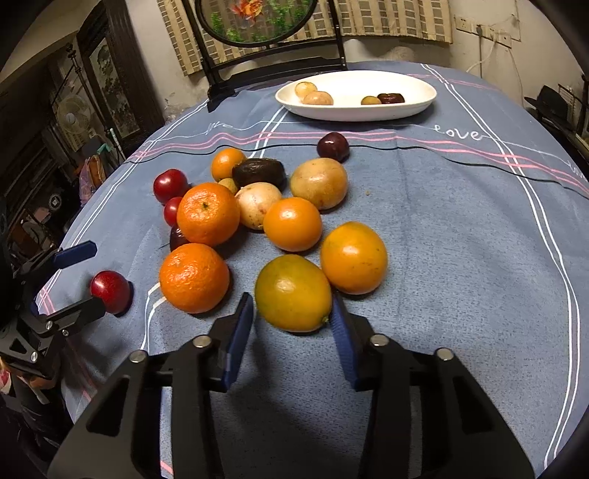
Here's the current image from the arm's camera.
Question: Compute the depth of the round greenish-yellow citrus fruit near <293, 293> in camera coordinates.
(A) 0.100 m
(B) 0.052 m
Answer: A

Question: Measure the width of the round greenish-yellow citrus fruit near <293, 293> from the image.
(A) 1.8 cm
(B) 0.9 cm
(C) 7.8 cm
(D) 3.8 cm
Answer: D

